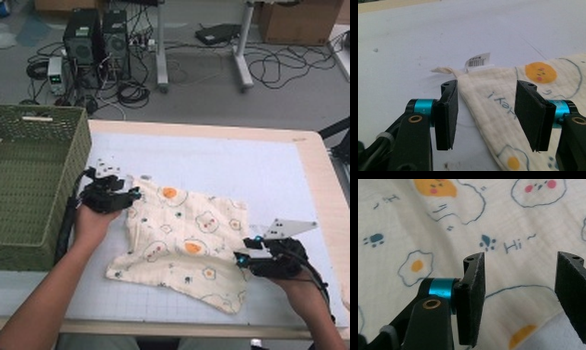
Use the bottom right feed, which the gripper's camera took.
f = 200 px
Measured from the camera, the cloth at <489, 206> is 0.174 metres away.
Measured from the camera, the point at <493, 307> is 0.129 metres away.
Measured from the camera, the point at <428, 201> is 0.181 metres away.
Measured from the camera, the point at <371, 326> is 0.137 metres away.
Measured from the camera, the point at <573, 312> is 0.080 metres away.
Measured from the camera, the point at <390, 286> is 0.153 metres away.
